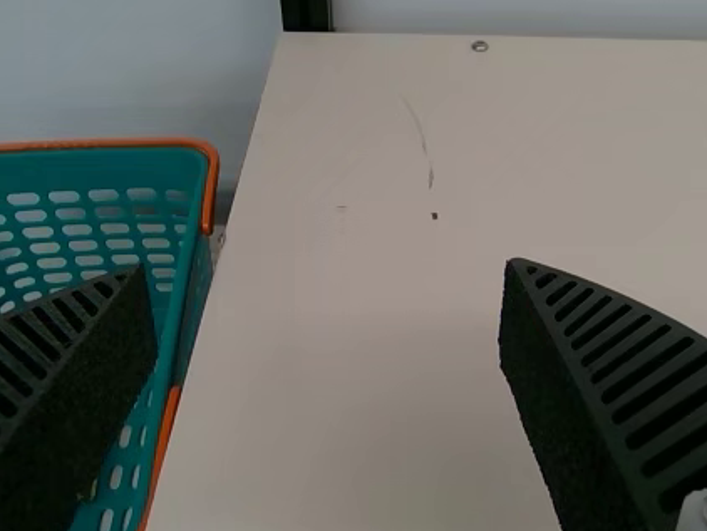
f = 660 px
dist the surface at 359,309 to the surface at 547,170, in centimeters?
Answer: 17.1 cm
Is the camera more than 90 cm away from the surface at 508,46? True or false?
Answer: false
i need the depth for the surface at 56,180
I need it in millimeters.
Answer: 561 mm
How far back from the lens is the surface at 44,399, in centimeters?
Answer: 9.4 cm
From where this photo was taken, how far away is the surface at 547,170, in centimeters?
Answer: 43.8 cm
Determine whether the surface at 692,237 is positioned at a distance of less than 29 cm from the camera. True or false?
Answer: false
